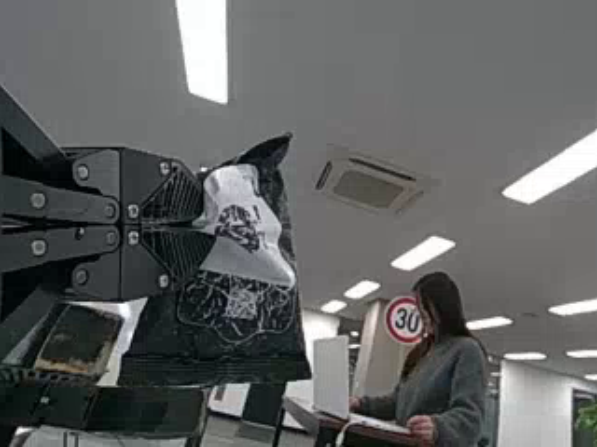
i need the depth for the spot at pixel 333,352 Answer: Around 136.2 centimeters.
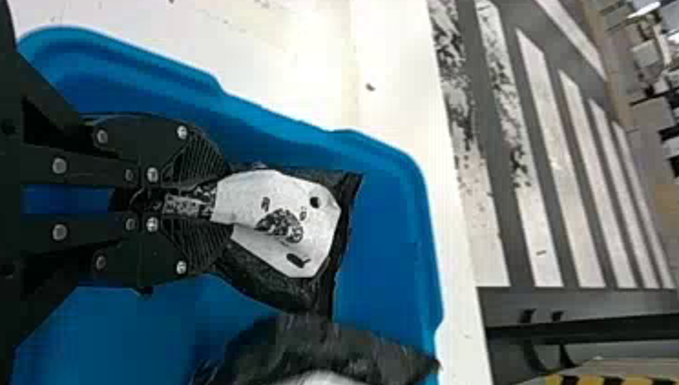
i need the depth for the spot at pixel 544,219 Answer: Around 263.2 centimeters.
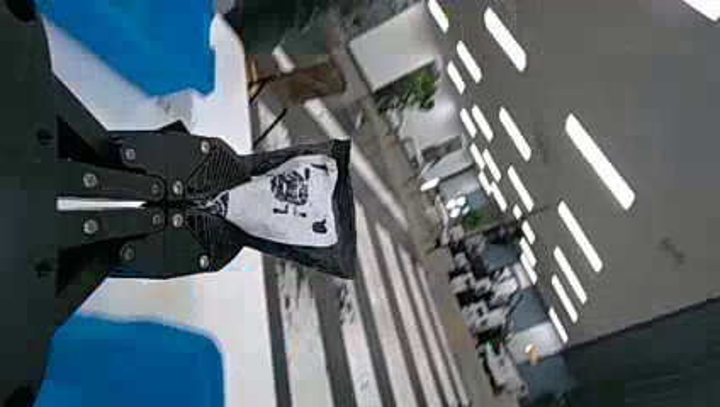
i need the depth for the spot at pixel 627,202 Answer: Around 385.3 centimeters.
